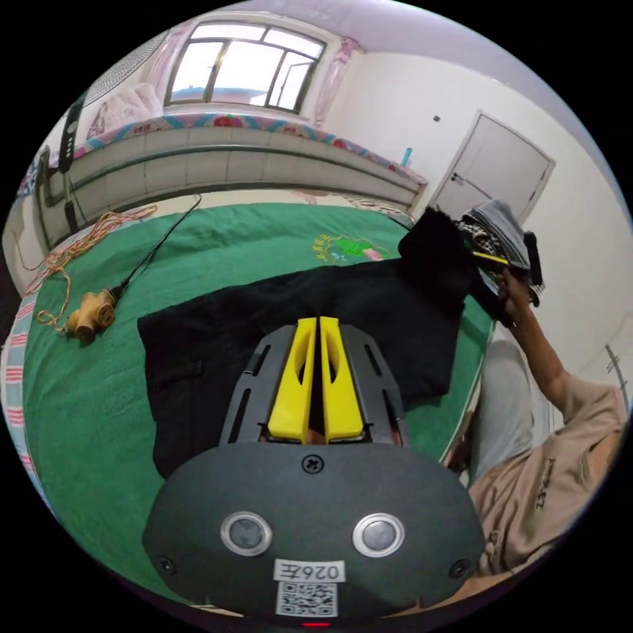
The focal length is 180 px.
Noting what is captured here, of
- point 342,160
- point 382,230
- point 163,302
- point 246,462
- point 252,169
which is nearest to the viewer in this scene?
point 246,462

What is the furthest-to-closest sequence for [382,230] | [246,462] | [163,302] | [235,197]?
[382,230]
[235,197]
[163,302]
[246,462]

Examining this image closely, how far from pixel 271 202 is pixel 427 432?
830mm

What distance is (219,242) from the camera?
403 millimetres

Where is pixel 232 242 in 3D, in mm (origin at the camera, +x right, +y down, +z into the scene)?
(-223, -203, 420)

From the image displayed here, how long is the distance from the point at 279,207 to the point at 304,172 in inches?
36.23

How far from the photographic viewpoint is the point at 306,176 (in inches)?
46.00

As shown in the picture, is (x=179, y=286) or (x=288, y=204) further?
(x=288, y=204)

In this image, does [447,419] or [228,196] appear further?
[228,196]

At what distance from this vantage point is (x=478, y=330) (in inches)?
19.82

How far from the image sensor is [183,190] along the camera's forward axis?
0.74 meters

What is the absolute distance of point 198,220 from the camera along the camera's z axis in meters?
0.41

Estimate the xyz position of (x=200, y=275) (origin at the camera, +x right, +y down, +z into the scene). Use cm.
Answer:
(-24.2, -9.3, 32.7)

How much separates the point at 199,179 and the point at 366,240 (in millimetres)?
1044

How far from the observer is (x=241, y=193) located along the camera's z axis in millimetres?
630

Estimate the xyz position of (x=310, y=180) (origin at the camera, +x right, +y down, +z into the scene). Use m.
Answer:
(-0.073, -1.112, 1.216)

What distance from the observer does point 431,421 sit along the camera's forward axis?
0.856ft

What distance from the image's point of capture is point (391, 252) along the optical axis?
61.1 centimetres

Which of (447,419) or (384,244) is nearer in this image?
(447,419)

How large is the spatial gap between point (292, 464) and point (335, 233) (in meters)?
0.63

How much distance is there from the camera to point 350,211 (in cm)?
73.0

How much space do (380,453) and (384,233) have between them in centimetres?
83.4

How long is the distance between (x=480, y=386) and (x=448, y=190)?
9.040 ft
